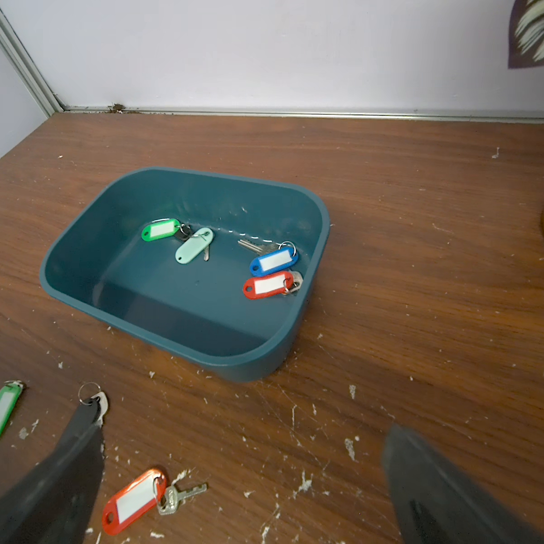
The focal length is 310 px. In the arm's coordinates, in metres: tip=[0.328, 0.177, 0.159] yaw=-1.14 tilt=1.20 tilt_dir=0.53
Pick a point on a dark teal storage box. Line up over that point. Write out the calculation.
Dark teal storage box: at (113, 274)
Spot straight below the gripper: (282, 509)
Offset right in the image ≈ -0.173 m
Offset up in the image ≈ 0.208 m
Image right, in the arm's axes = (cos(yaw), sin(yaw)) = (cos(-1.14), sin(-1.14)) = (0.418, -0.909)
Image up, in the arm's axes = (-sin(yaw), cos(yaw)) = (0.909, 0.418)
Move = offset right × image right + offset up × image up = -0.173 × (0.418, -0.909) + 0.208 × (0.909, 0.418) = (0.117, 0.244) m
New position = tip + move = (0.328, 0.177) + (0.117, 0.244) = (0.445, 0.421) m
Length of the move = √(0.117² + 0.244²) = 0.271 m
Lined up already (within 0.02 m)? 0.271 ≥ 0.02, so no
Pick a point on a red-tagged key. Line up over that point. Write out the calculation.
Red-tagged key: at (269, 286)
Spot straight below the gripper: (282, 509)
Offset right in the image ≈ 0.007 m (measured parallel to the ground, though from here the point appears left of the landing spot)
Offset up in the image ≈ 0.161 m
Image right, in the arm's axes = (cos(yaw), sin(yaw)) = (cos(-1.14), sin(-1.14)) = (0.418, -0.909)
Image up, in the arm's axes = (-sin(yaw), cos(yaw)) = (0.909, 0.418)
Move = offset right × image right + offset up × image up = 0.007 × (0.418, -0.909) + 0.161 × (0.909, 0.418) = (0.149, 0.061) m
New position = tip + move = (0.328, 0.177) + (0.149, 0.061) = (0.477, 0.238) m
Length of the move = √(0.149² + 0.061²) = 0.161 m
Lined up already (within 0.02 m)? 0.161 ≥ 0.02, so no
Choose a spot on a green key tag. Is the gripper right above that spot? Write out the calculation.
Green key tag: at (7, 397)
Spot straight below the gripper: (282, 509)
Offset right in the image ≈ -0.253 m
Offset up in the image ≈ 0.083 m
Image right, in the arm's axes = (cos(yaw), sin(yaw)) = (cos(-1.14), sin(-1.14)) = (0.418, -0.909)
Image up, in the arm's axes = (-sin(yaw), cos(yaw)) = (0.909, 0.418)
Move = offset right × image right + offset up × image up = -0.253 × (0.418, -0.909) + 0.083 × (0.909, 0.418) = (-0.030, 0.265) m
New position = tip + move = (0.328, 0.177) + (-0.030, 0.265) = (0.298, 0.442) m
Length of the move = √((-0.030)² + 0.265²) = 0.267 m
Lined up (within 0.02 m)? 0.267 ≥ 0.02, so no
